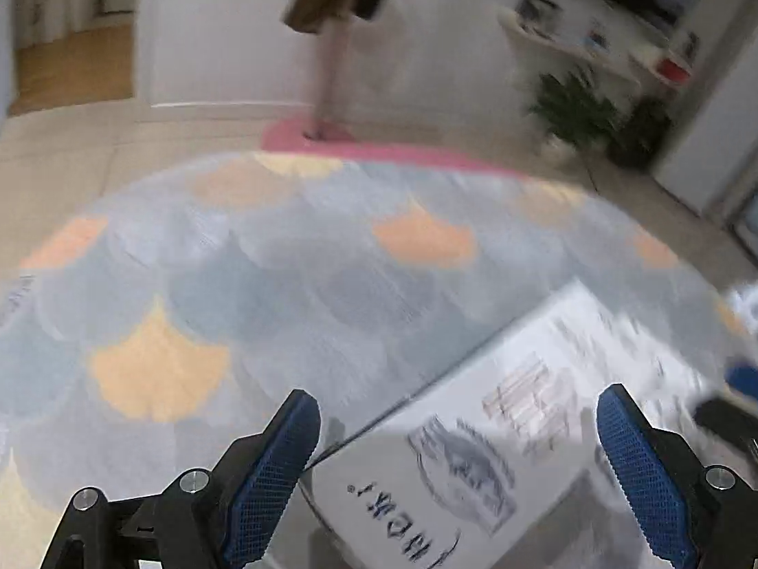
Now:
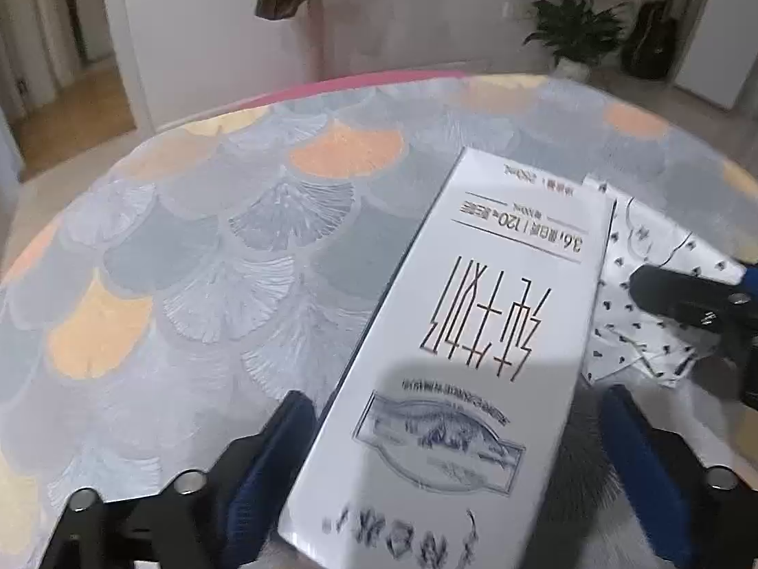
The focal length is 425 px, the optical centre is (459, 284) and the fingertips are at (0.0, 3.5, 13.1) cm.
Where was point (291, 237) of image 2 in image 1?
[379, 319]
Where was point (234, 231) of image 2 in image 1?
[320, 297]
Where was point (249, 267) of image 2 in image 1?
[338, 341]
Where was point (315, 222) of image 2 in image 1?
[402, 309]
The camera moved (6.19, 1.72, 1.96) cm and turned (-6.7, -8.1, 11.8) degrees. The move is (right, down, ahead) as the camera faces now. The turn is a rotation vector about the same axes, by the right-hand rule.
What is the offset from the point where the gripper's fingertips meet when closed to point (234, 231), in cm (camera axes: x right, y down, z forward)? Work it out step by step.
Same point in image 1: (320, 297)
Lens distortion: too large to triangulate
Depth by eye: about 16.1 cm
Right of the camera: about -9.5 cm
Down from the camera: about -2.2 cm
Offset = (right, down, depth) - fingertips = (-9.5, -2.2, 16.1) - (0.0, 3.5, 13.1) = (-9.5, -5.7, 3.0) cm
If I closed now, would that point be between the fingertips? no
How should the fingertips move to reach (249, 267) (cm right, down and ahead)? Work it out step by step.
Same point in image 1: (338, 341)
Lens distortion: too large to triangulate
Depth by eye: about 15.3 cm
Right of the camera: about -8.3 cm
Down from the camera: about -0.7 cm
Offset = (right, down, depth) - fingertips = (-8.3, -0.7, 15.3) - (0.0, 3.5, 13.1) = (-8.3, -4.2, 2.2) cm
If I closed now, would that point be between the fingertips? no
